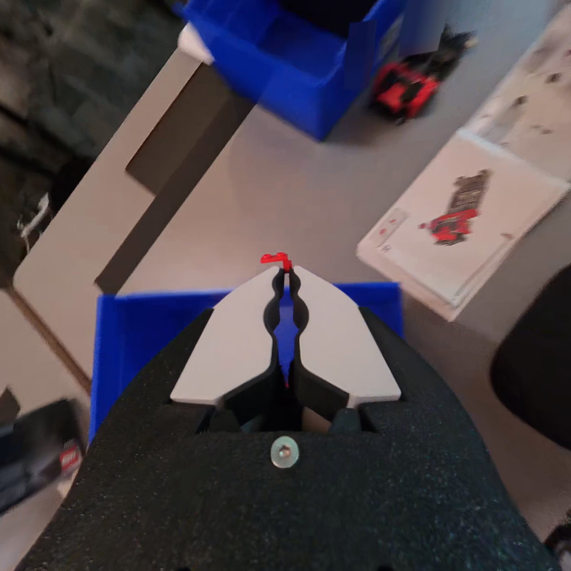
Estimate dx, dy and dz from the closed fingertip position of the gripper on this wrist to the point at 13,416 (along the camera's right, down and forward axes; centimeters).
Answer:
(-41.6, 21.0, 22.3)

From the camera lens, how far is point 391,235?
0.965 feet

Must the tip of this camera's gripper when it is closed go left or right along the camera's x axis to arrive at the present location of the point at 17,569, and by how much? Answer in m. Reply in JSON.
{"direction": "left", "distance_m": 0.044}

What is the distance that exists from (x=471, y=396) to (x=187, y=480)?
1.027ft

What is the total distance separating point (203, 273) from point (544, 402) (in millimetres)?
404

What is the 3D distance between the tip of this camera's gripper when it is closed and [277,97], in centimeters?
27.3

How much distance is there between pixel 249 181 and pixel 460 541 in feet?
1.22

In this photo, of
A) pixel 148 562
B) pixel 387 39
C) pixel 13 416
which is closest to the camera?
pixel 148 562

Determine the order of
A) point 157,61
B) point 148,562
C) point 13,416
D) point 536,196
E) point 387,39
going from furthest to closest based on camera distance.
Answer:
point 157,61 → point 13,416 → point 387,39 → point 536,196 → point 148,562

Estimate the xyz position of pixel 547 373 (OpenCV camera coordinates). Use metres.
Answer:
(0.253, 0.086, 0.232)

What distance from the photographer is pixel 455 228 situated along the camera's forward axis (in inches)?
10.89

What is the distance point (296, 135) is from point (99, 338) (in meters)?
0.35

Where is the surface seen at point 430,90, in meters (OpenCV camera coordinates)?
(0.170, -0.229, 0.281)

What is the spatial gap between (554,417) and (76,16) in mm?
2759

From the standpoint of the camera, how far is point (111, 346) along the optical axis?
0.24 metres

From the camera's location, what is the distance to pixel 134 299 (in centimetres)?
25.0

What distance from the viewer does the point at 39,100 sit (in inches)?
58.74

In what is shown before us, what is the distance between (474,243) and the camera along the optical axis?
271 millimetres

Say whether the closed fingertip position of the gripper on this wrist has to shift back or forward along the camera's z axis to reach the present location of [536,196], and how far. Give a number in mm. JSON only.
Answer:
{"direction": "forward", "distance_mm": 115}

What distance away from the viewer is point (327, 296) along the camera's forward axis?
10.2 cm

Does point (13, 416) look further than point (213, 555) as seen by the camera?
Yes

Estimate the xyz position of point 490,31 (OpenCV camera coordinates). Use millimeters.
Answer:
(256, -318, 299)

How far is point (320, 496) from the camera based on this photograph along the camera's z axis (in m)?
0.04

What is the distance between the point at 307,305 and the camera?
0.10 meters

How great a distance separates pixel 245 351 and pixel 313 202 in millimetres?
283

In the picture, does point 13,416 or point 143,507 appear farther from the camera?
point 13,416
